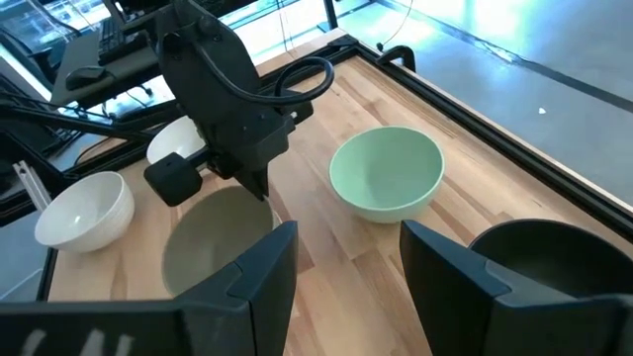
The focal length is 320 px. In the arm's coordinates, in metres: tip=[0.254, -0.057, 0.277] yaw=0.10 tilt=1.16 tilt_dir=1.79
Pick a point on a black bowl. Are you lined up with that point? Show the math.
Black bowl: at (548, 250)
Where the gripper would land if it went straight down: below the picture
Error right in the picture ≈ 0.166 m
Error up in the picture ≈ 0.119 m
Picture right, in the arm's axes = (cos(yaw), sin(yaw)) = (cos(0.10), sin(0.10)) = (0.995, 0.100)
Picture up, in the arm's axes = (-sin(yaw), cos(yaw)) = (-0.100, 0.995)
Move = error right × picture right + error up × picture up = 0.166 × (0.995, 0.100) + 0.119 × (-0.100, 0.995) = (0.153, 0.135) m
Target = tip + move = (0.254, -0.057) + (0.153, 0.135) = (0.407, 0.078) m
Distance to move = √(0.153² + 0.135²) = 0.204 m
Lined up (within 0.02 m)? 0.204 ≥ 0.02, so no
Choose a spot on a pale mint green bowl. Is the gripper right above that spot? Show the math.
Pale mint green bowl: at (388, 163)
Where the gripper would land if it went straight down: below the picture
Error right in the picture ≈ 0.024 m
Error up in the picture ≈ 0.301 m
Picture right, in the arm's axes = (cos(yaw), sin(yaw)) = (cos(0.10), sin(0.10)) = (0.995, 0.100)
Picture up, in the arm's axes = (-sin(yaw), cos(yaw)) = (-0.100, 0.995)
Move = error right × picture right + error up × picture up = 0.024 × (0.995, 0.100) + 0.301 × (-0.100, 0.995) = (-0.006, 0.302) m
Target = tip + move = (0.254, -0.057) + (-0.006, 0.302) = (0.248, 0.245) m
Distance to move = √((-0.006)² + 0.302²) = 0.302 m
Lined up (within 0.02 m)? 0.302 ≥ 0.02, so no
